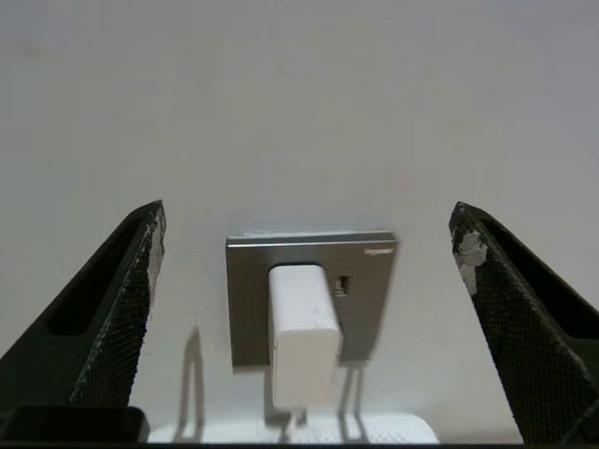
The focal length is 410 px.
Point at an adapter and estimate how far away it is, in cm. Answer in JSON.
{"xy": [304, 333], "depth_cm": 18.0}
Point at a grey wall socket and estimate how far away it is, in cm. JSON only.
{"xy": [248, 302], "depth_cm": 21.9}
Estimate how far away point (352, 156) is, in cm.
18.7
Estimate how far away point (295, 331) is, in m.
0.179
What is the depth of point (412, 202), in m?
0.201
